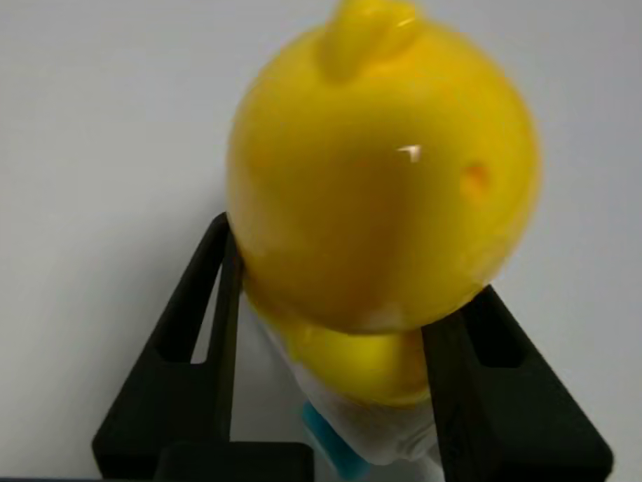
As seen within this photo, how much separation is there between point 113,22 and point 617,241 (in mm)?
268

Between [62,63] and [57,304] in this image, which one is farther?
[62,63]

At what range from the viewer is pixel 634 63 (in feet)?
0.785

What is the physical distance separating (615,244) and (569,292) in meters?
0.031

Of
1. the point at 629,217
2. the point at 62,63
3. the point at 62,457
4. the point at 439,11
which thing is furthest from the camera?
the point at 439,11

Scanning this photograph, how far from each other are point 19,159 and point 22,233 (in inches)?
1.61

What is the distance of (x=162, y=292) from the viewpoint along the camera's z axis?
17.3 centimetres

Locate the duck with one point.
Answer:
(385, 177)

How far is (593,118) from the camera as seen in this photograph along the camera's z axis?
0.222 meters

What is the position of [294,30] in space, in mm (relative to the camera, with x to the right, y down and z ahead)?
(-15, -112, 242)

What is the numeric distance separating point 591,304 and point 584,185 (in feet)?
0.180

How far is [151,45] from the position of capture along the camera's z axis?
0.234m

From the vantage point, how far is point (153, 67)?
0.227 m

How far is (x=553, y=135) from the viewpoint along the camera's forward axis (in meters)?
0.216

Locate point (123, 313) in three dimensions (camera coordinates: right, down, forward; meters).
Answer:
(-0.076, 0.028, 0.169)

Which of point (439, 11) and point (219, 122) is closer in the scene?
point (219, 122)

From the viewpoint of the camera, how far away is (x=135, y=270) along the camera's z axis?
17.7 cm

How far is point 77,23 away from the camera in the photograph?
0.240 metres
